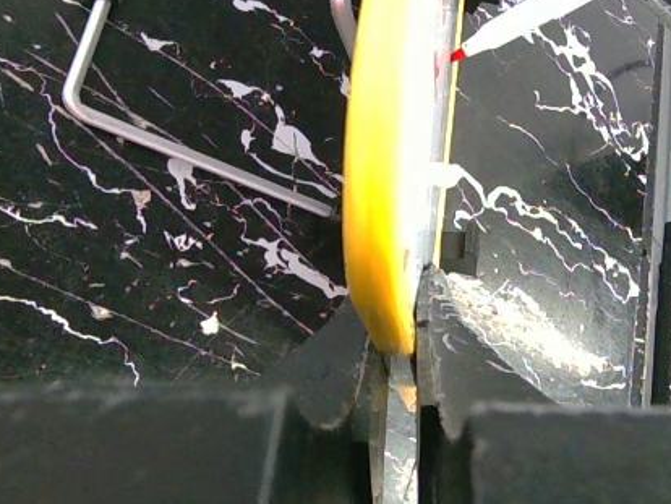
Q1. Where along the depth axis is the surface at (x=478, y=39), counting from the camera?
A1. 18.6 centimeters.

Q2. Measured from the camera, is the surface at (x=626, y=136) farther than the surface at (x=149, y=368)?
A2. Yes.

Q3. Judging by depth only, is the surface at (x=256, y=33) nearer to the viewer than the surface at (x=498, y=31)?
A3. No.

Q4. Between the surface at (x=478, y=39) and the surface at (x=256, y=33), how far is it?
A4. 10.5 centimeters.

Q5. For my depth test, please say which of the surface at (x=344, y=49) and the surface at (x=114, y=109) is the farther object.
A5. The surface at (x=344, y=49).

